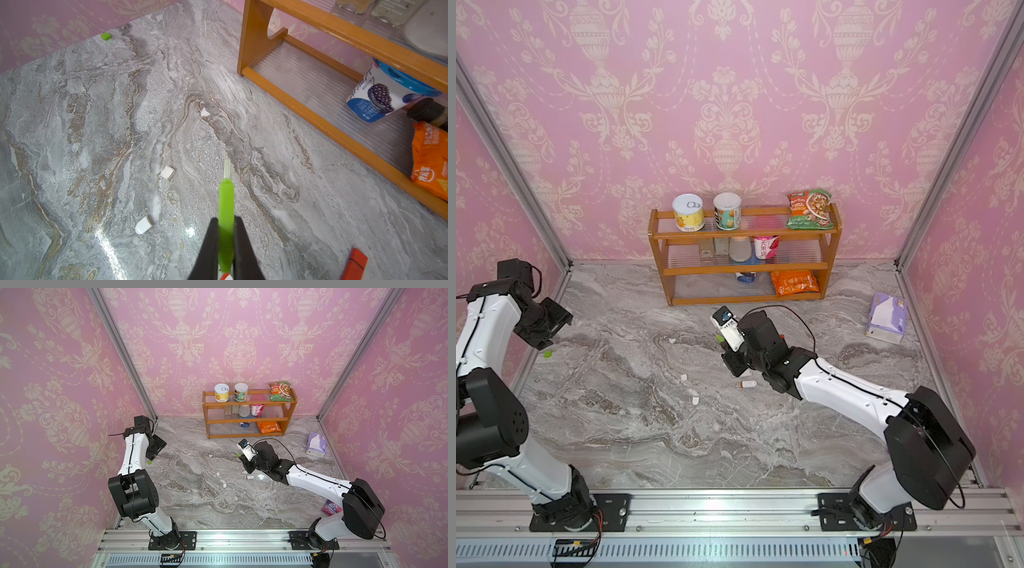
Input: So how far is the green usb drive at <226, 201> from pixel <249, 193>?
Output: The distance from the green usb drive at <226, 201> to pixel <249, 193> is 18.3cm.
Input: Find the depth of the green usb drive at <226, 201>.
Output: The green usb drive at <226, 201> appears at a camera distance of 8.3cm.
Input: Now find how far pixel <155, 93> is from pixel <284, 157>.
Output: A straight line from pixel <284, 157> to pixel <155, 93> would be 28.9cm long.
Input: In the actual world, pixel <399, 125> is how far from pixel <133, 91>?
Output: The distance of pixel <399, 125> from pixel <133, 91> is about 54.6cm.
